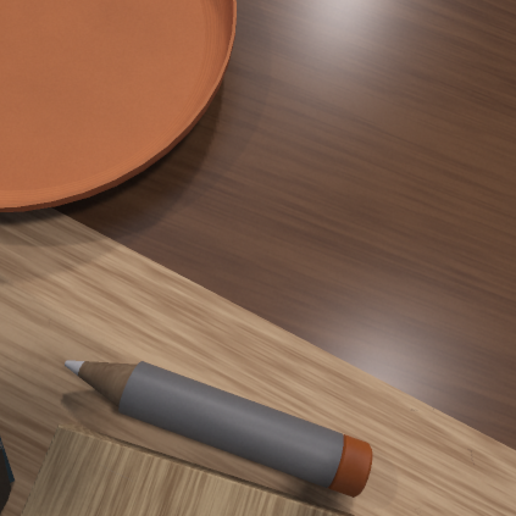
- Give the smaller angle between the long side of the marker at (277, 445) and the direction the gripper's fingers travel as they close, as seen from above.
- 19 deg
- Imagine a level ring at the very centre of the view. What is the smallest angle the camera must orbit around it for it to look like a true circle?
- 17 deg
